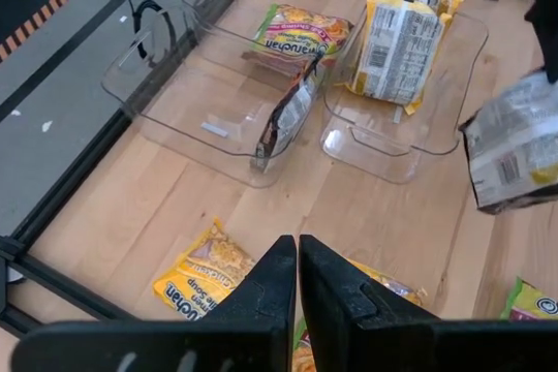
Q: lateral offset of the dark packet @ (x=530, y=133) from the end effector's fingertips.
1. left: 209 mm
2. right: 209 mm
2.

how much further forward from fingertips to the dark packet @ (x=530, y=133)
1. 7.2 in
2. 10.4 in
1.

